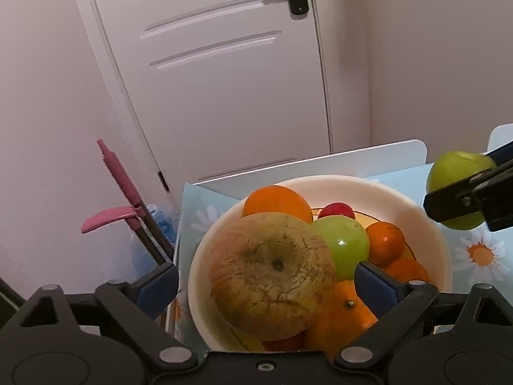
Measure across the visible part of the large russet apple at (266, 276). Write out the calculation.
Physical size ≈ 6.7 cm
Edge pixels: (236, 328), (300, 219)
Apparent size = sqrt((300 - 236)^2 + (328 - 219)^2) = 126 px
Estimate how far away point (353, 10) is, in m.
0.949
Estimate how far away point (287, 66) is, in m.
1.077
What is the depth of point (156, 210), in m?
0.812
